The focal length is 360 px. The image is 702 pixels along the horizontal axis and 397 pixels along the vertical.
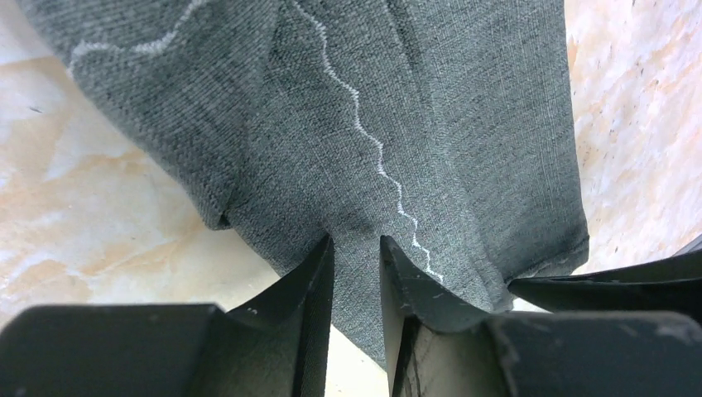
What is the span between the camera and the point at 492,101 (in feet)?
0.55

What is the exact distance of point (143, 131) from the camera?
100 mm

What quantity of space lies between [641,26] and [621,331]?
0.864 feet

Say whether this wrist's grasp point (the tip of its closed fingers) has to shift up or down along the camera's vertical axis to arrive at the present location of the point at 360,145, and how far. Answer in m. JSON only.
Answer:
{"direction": "up", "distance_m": 0.040}

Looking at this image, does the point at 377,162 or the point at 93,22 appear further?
the point at 377,162

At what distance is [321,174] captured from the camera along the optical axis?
13.6 cm

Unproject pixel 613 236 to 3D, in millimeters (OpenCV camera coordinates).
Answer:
(236, 35, 325)

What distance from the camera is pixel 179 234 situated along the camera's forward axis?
12.1 centimetres

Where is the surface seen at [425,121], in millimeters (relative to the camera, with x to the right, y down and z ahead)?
(29, -32, 150)

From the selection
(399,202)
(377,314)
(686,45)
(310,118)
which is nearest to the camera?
(310,118)

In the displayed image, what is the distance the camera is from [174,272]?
0.409 ft

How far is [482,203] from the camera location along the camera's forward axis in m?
0.19

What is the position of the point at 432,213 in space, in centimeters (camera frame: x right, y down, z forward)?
(3.7, 0.7, 17.3)

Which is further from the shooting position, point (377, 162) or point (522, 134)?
point (522, 134)

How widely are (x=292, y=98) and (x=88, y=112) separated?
0.190ft

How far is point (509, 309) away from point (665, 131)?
0.671ft

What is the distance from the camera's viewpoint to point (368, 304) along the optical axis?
0.17 metres

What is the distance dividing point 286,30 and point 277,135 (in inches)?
1.32

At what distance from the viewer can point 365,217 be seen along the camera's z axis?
153mm

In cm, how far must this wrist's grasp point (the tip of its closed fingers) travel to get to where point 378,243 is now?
1.7

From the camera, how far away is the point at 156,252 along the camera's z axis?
11.9 cm

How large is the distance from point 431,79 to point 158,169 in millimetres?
106

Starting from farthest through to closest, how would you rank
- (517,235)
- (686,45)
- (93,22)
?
(686,45) → (517,235) → (93,22)

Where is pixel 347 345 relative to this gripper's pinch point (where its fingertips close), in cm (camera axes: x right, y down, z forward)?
(-0.5, 5.9, 4.1)

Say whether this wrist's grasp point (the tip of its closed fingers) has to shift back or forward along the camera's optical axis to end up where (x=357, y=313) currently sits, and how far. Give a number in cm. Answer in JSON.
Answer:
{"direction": "forward", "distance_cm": 2.5}

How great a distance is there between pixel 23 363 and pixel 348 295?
0.14 meters

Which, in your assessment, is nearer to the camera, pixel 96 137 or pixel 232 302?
pixel 96 137
